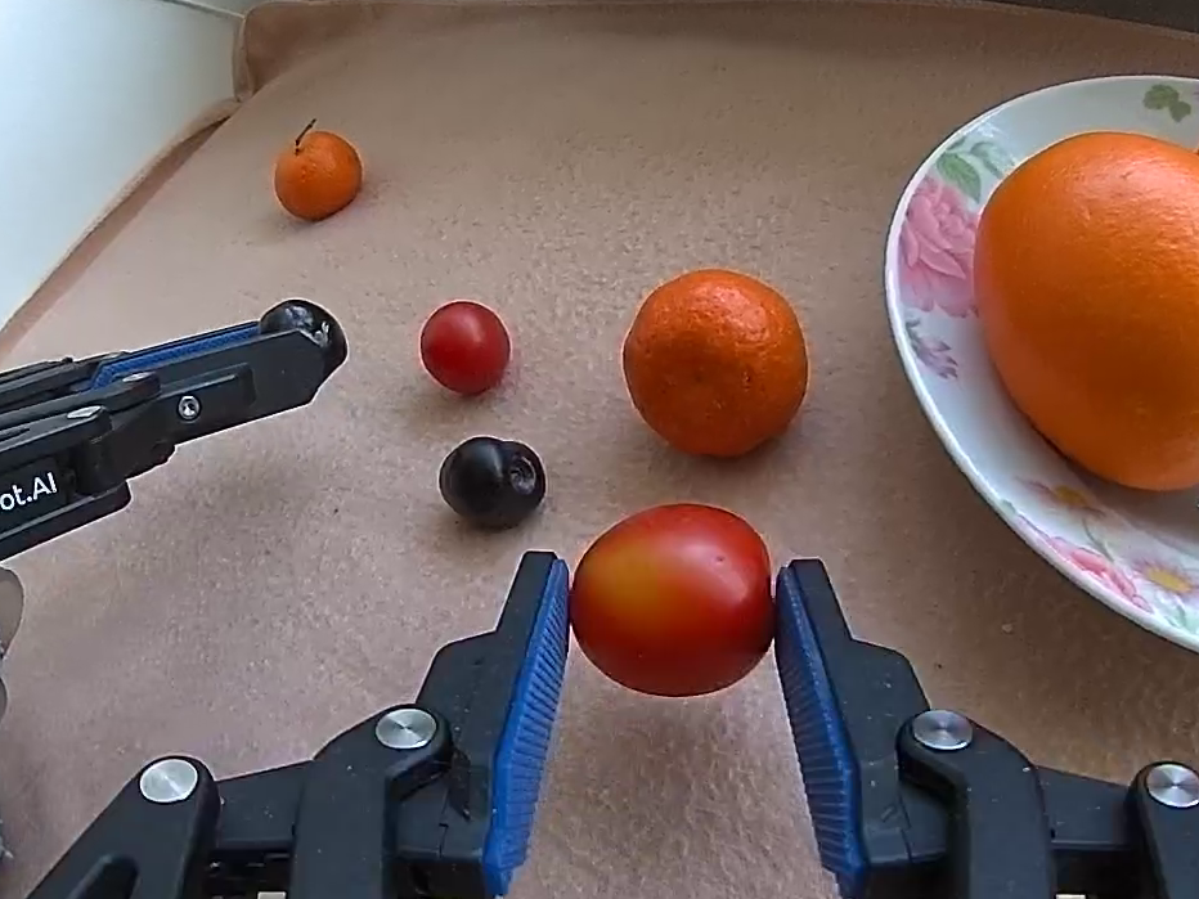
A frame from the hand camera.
Is the 4 centimeters finger gap too small to fit the cherry tomato @ [467, 347]?
No.

To bring the cherry tomato @ [467, 347] to the red tomato @ [674, 590], should the robot move it toward the left or the right side of the image?
Right.

quick depth q: does the cherry tomato @ [467, 347] need to go farther from the cam or closer to the cam to get to the red tomato @ [674, 590]?
Closer.

In the image, does the red tomato @ [674, 590] appear up or down from the cherry tomato @ [467, 347]?
Down.

